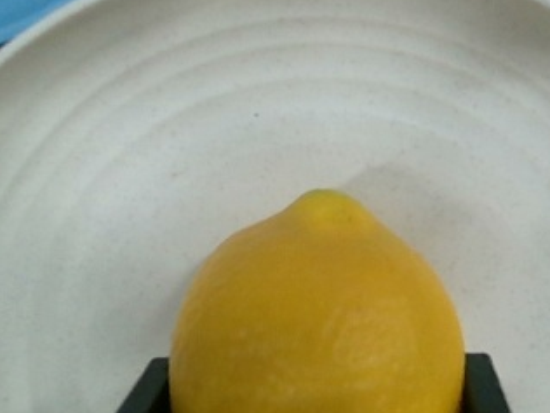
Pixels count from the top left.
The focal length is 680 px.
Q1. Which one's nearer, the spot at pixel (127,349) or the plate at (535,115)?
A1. The plate at (535,115)

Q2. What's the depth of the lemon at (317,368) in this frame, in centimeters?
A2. Approximately 12.6 centimeters

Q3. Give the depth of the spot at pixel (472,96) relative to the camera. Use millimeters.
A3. Approximately 149 millimeters

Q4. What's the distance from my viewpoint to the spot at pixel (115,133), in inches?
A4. Approximately 6.4 inches

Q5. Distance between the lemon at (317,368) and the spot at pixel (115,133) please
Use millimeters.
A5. Approximately 75 millimeters

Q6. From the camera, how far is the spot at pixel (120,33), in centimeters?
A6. Approximately 14.6 centimeters

